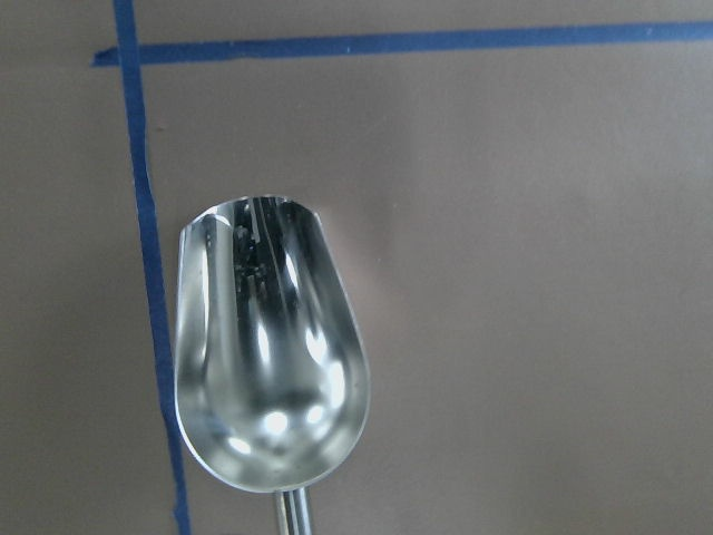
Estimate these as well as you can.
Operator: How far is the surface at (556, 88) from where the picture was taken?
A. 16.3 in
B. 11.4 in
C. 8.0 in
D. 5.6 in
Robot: B
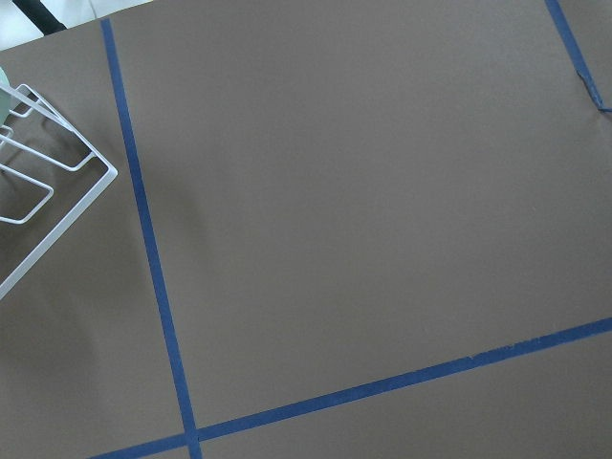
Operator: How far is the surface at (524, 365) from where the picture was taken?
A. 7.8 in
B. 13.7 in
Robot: B
